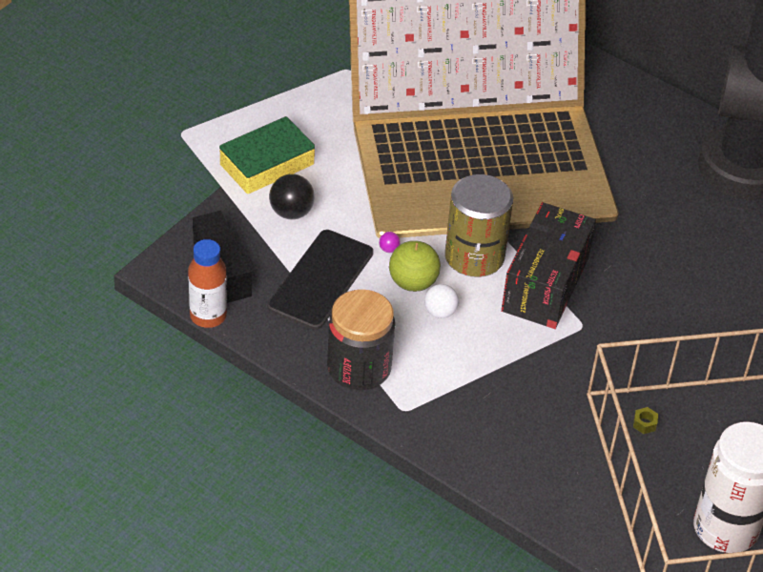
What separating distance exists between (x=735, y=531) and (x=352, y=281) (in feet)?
1.83

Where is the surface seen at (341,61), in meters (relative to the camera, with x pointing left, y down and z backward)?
(0.076, -0.429, -3.595)

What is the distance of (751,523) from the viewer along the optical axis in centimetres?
199.0

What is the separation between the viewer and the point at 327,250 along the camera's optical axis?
229.5 centimetres

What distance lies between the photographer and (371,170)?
2.39 m

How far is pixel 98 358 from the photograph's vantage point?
10.066 ft

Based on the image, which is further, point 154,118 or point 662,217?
point 154,118

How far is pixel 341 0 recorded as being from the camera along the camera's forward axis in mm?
3718

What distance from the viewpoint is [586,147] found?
2.44m

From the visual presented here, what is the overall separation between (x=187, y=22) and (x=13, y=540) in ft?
4.03

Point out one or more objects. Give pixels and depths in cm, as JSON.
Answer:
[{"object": "jar", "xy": [360, 339], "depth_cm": 209.2}, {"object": "box", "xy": [547, 265], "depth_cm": 221.1}]

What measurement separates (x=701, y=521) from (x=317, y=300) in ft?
1.73

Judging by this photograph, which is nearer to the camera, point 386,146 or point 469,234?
point 469,234

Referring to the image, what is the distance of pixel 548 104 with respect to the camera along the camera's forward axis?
248.2cm

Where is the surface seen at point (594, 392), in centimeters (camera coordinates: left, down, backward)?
(-24.6, 12.3, -216.9)

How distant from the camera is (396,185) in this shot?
2372 mm

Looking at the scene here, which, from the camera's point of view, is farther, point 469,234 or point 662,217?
point 662,217

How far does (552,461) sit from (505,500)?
0.08 meters
